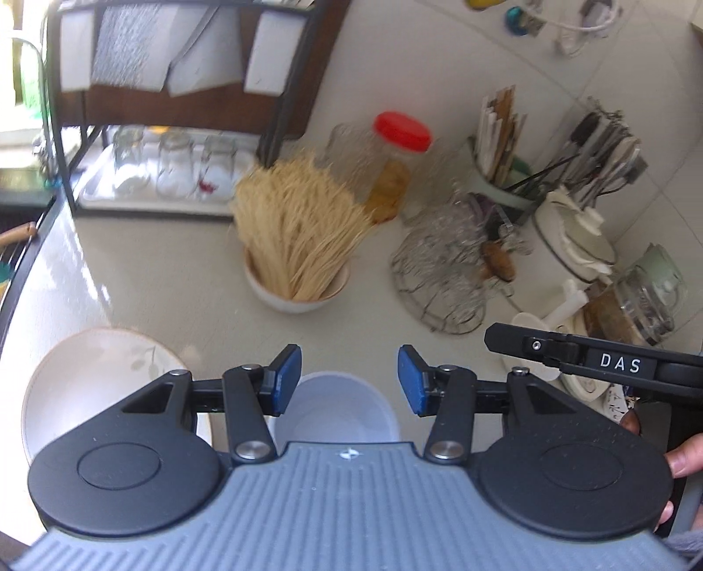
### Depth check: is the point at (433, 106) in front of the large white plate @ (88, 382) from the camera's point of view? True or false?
False

